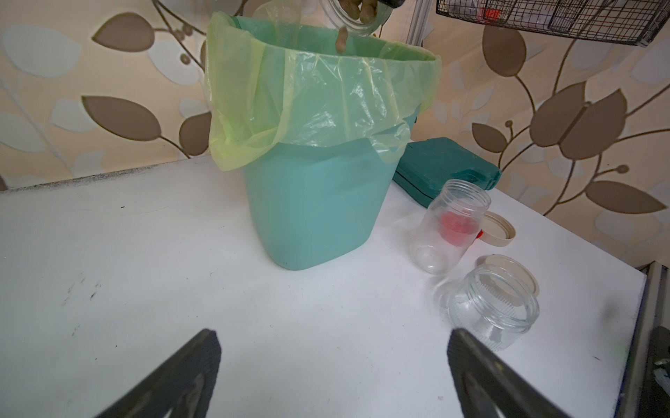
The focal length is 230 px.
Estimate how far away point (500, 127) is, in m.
0.63
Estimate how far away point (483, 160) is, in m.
0.58
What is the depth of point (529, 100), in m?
0.57
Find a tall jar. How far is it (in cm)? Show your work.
Position in the image: (447, 231)
Edge pixels: (421, 268), (476, 185)
Apparent size = √((476 - 421)² + (268 - 185)²) = 100 px
True size ≈ 14.0 cm
Distance = focal length × true size / apparent size = 230 × 14.0 / 100 = 32.2 cm
